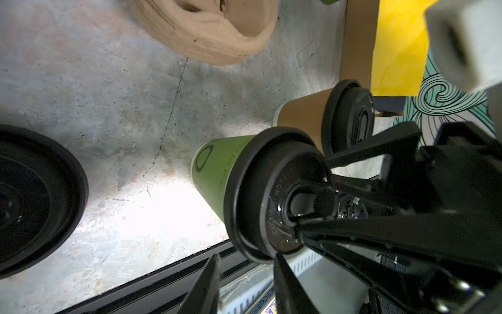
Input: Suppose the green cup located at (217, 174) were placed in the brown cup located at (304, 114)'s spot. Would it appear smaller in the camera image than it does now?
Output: yes
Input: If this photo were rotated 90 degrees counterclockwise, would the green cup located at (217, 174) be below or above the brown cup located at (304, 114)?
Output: below
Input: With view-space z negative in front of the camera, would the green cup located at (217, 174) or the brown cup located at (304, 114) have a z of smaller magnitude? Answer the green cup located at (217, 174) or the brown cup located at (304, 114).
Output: the green cup
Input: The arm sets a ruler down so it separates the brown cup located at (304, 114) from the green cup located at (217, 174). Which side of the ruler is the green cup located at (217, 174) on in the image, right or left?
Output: left
